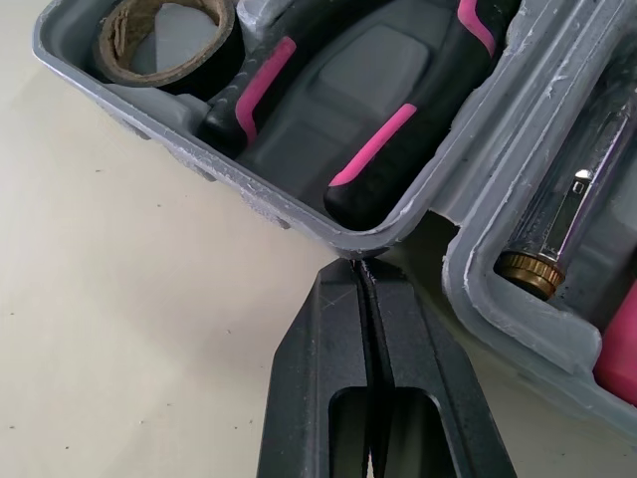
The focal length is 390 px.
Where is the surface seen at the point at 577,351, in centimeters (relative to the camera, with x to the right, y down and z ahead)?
(4.7, 2.1, 7.1)

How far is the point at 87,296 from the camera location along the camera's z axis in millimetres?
111

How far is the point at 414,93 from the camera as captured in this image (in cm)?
9.4

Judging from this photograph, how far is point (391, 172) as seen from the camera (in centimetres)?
8.6

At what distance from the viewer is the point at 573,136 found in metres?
0.090

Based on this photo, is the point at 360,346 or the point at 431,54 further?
the point at 431,54

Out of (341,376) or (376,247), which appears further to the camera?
(376,247)

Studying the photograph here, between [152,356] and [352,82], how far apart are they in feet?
0.300

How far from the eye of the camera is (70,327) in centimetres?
10.9

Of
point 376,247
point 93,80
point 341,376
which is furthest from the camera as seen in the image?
point 93,80

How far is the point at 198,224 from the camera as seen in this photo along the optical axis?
0.114m

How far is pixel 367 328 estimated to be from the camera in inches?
2.79

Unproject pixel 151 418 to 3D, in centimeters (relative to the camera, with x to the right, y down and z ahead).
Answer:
(-4.4, 4.7, 9.9)

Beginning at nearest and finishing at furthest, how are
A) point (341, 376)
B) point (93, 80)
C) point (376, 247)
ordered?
1. point (341, 376)
2. point (376, 247)
3. point (93, 80)

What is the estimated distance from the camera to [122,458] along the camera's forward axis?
97mm

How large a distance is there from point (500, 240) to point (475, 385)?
0.095 feet

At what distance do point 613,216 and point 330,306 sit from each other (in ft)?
0.231

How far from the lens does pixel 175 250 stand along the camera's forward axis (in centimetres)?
11.3

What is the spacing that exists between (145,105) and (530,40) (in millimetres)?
95

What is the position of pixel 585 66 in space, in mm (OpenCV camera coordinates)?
(58, -38, 85)

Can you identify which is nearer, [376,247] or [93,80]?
[376,247]

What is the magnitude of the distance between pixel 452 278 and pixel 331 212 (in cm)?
2.9

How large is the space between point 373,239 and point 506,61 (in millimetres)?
54
